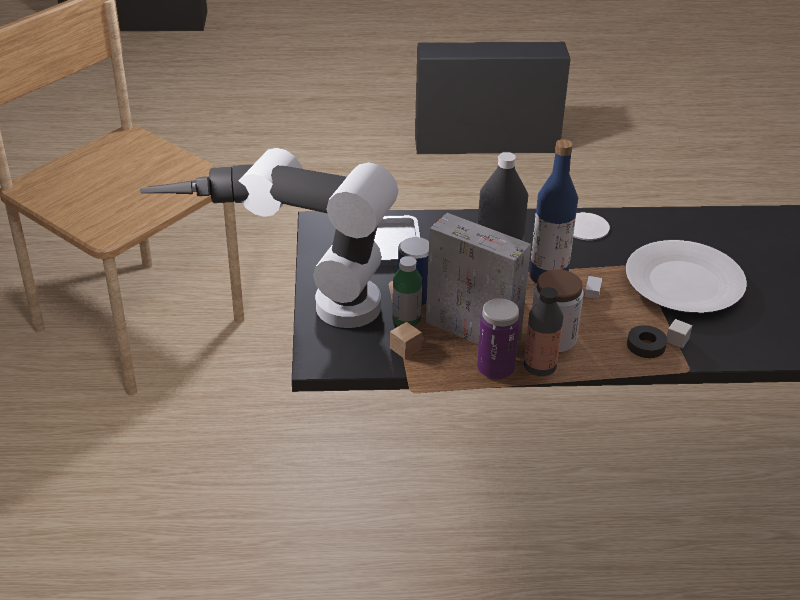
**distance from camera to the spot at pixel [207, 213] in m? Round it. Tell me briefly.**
3.6 meters from the camera.

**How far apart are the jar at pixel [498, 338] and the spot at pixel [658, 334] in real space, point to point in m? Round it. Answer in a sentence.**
That's roughly 0.3 meters.

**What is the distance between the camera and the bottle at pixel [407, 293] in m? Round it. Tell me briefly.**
2.1 meters.

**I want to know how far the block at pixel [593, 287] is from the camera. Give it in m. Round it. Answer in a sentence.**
I'd estimate 2.2 meters.

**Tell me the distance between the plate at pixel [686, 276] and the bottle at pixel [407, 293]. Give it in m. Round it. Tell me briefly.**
~0.6 meters

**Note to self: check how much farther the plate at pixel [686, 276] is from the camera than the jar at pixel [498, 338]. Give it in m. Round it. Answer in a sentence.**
The plate at pixel [686, 276] is farther by 0.3 meters.

